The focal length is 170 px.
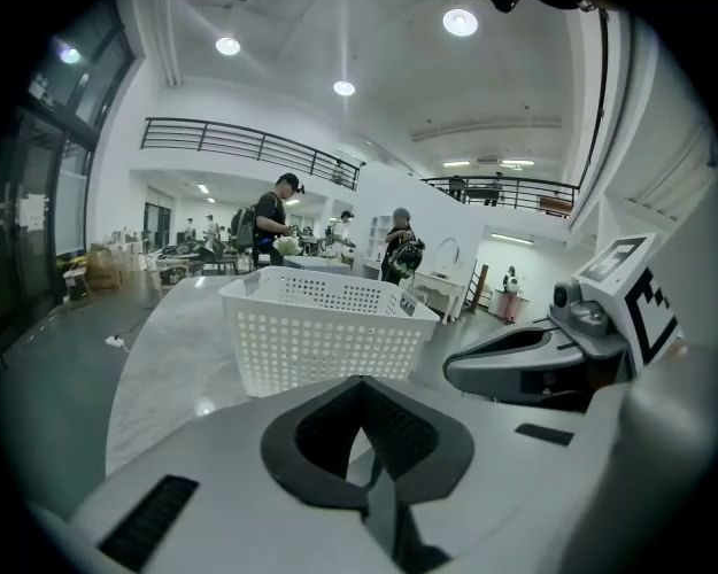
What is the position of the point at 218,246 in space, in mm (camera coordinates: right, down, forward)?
(-2729, -815, 2818)

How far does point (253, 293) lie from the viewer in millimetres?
327

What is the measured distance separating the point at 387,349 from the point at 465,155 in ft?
27.452

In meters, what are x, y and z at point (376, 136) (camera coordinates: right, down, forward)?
(0.567, -5.046, 4.743)

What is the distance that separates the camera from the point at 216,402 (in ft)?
0.751

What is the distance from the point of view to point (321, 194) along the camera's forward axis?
461.0 centimetres

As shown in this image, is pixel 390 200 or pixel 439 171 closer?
pixel 390 200

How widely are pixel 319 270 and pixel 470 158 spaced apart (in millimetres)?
7743

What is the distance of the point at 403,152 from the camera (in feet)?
17.933

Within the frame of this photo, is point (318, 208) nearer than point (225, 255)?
No

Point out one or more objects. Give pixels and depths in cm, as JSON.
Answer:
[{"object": "basket", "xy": [318, 328], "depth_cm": 23.4}]

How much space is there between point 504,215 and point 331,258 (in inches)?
177.72

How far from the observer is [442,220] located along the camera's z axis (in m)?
3.250

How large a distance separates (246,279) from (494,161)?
8.258m

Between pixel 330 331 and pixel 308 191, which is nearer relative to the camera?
pixel 330 331

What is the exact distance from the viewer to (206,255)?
2.034m

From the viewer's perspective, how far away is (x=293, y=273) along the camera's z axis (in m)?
0.442

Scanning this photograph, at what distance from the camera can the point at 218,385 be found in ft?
0.871
